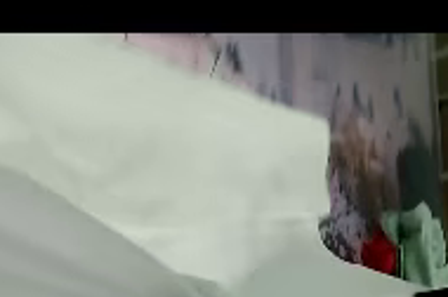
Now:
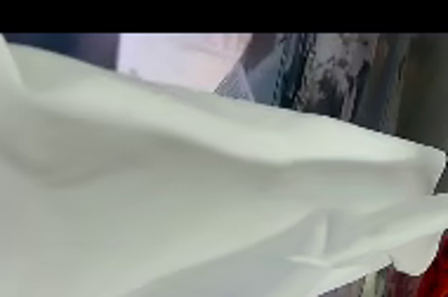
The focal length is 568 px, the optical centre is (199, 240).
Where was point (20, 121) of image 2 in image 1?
out of view
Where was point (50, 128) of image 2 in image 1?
out of view
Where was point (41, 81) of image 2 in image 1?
out of view
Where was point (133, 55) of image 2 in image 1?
out of view
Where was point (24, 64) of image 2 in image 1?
out of view
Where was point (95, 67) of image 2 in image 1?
out of view
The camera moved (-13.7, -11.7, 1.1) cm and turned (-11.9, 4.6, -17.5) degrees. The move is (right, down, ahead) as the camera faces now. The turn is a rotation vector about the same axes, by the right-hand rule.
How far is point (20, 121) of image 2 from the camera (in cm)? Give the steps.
Same point in image 1: out of view, so can't triangulate
Depth by eye ≈ 22.6 cm
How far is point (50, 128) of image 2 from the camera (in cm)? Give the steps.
Same point in image 1: out of view, so can't triangulate
Depth by eye ≈ 23.6 cm
